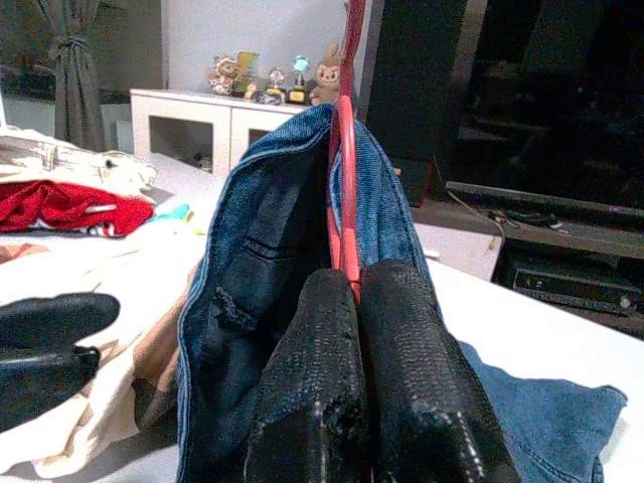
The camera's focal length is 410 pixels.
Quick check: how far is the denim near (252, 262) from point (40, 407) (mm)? Around 113 mm
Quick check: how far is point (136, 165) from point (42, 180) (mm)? Around 192 mm
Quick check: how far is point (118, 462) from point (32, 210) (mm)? Around 528 mm
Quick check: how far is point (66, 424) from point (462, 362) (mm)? Around 330 mm
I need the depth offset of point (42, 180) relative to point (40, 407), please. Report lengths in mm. Around 516 mm
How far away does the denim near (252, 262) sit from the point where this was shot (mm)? Around 230 mm
